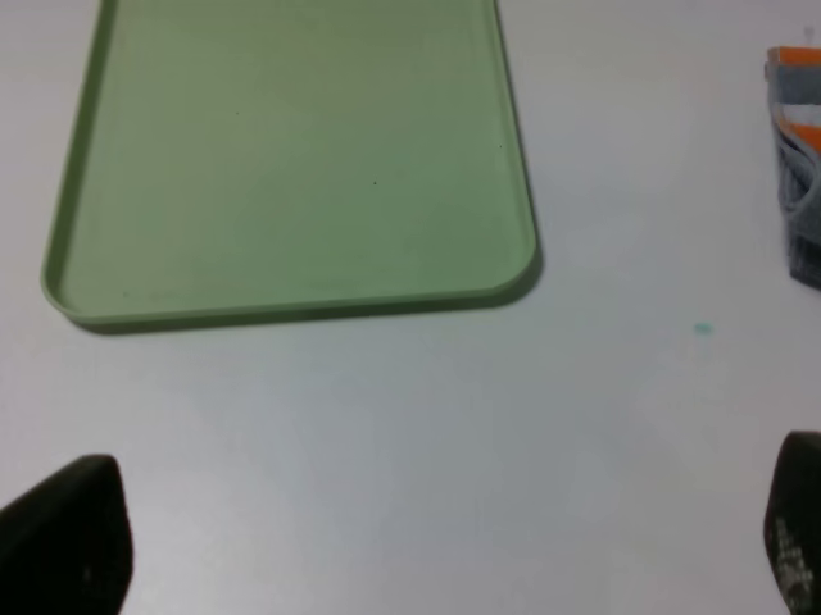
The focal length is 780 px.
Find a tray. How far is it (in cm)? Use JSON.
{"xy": [296, 168], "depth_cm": 47.3}
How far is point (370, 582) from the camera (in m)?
0.348
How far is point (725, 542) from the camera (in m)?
0.352
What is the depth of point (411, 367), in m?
0.403
